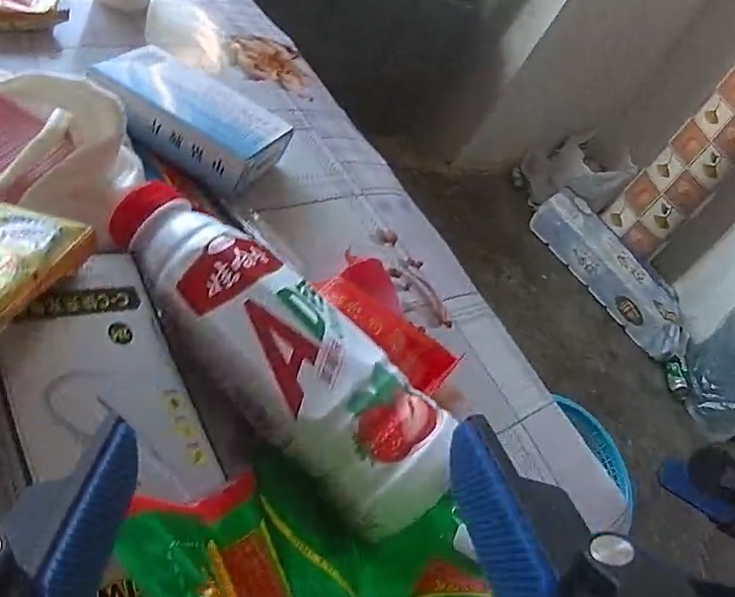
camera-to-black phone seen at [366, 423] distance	black phone not found
box (x, y)	[100, 398]
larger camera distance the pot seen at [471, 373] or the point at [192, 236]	pot not found
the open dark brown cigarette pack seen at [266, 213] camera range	can't see any open dark brown cigarette pack
camera range to the point at [475, 203]	144.4 cm
